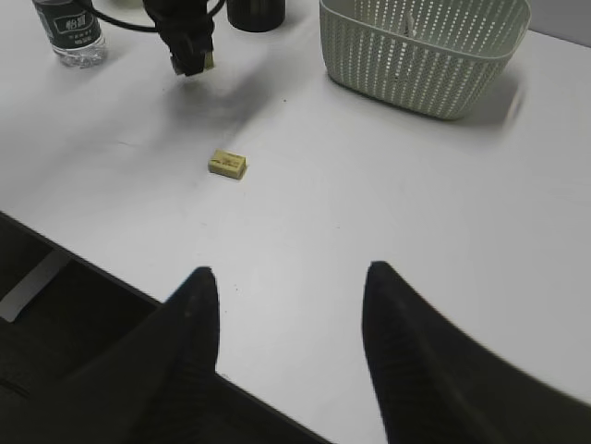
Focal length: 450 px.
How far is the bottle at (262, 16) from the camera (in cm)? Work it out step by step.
Physical size ≈ 7.3 cm
Edge pixels: (228, 16), (284, 16)
Size in the image = 284 - 228 = 56 px
Depth = focal length · physical size / size in the image = 450 · 7.3 / 56 = 58.7 cm
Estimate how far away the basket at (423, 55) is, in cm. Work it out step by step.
Physical size ≈ 19.0 cm
Edge pixels: (324, 59), (509, 59)
Size in the image = 509 - 324 = 185 px
Depth = focal length · physical size / size in the image = 450 · 19.0 / 185 = 46.2 cm
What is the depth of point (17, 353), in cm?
101.7
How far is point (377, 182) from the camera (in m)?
0.440
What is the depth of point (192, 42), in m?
0.432
